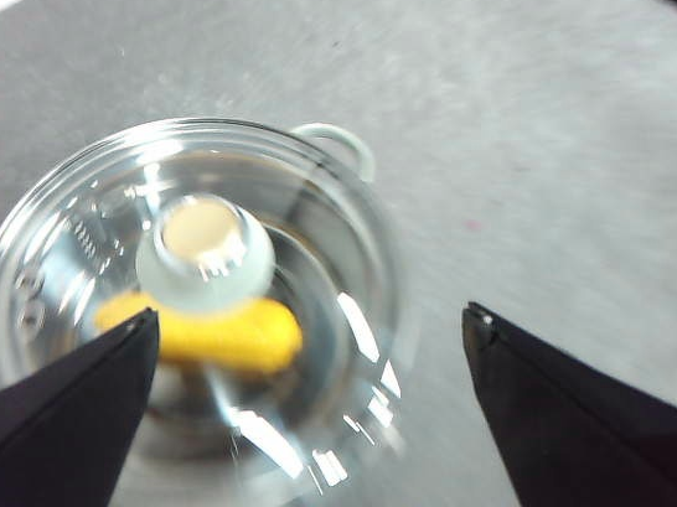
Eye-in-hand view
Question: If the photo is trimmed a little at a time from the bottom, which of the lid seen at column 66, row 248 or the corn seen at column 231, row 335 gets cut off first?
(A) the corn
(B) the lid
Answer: (A) the corn

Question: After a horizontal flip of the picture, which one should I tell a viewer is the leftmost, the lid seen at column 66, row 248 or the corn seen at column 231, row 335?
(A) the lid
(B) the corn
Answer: (B) the corn

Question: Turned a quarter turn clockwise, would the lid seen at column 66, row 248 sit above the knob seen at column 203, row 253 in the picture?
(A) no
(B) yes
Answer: (B) yes

